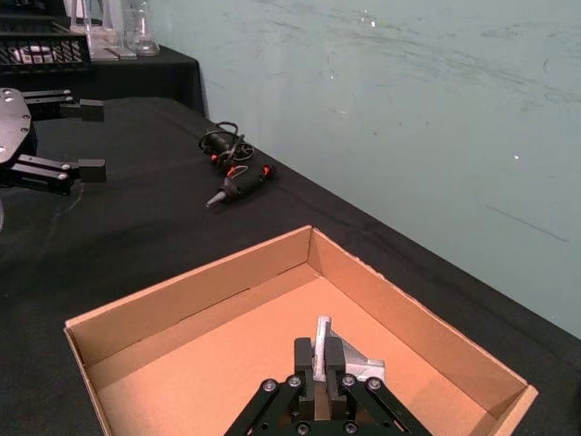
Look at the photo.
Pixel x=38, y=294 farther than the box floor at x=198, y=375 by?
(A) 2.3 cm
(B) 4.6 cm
(B)
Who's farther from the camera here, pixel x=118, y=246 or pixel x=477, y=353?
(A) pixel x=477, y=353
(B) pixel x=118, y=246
(B)
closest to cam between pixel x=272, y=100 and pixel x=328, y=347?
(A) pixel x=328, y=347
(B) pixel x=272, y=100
(A)
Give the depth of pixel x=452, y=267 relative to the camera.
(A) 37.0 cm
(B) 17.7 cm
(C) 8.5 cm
(A)
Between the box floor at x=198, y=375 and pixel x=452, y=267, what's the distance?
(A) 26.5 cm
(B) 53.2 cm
(A)
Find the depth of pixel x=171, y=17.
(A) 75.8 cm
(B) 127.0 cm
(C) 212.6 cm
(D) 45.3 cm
(B)
